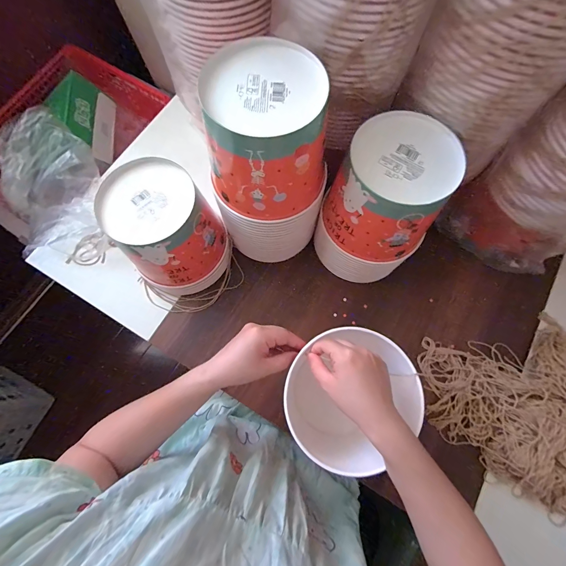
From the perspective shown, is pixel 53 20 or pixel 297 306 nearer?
pixel 297 306

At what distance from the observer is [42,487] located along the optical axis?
0.24 m

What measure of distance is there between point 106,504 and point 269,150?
1.113 ft

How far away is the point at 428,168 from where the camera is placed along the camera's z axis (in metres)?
0.34

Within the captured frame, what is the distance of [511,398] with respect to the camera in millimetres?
435

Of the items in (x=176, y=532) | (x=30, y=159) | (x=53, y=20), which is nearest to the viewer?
(x=176, y=532)

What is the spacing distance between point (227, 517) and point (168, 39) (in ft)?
1.89

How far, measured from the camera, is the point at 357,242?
0.41 meters

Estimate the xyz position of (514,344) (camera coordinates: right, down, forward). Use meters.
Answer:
(0.394, 0.104, 0.503)

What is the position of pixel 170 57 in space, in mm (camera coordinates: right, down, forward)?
(-162, -325, 425)

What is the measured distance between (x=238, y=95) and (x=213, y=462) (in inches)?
15.68

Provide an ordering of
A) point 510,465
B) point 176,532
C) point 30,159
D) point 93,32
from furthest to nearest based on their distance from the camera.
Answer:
point 93,32, point 30,159, point 510,465, point 176,532

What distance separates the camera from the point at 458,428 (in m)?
0.46

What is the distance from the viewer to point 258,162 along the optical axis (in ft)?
0.99

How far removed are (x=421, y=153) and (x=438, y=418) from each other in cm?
39.3

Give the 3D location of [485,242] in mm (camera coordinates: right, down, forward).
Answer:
(350, -69, 511)

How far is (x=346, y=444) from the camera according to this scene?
464 mm

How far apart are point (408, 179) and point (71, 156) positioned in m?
0.57

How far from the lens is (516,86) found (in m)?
0.29

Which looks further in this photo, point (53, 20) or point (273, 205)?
point (53, 20)

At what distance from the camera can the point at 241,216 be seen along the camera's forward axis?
0.40 m

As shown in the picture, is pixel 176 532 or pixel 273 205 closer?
pixel 176 532

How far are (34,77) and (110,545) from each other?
1077 millimetres
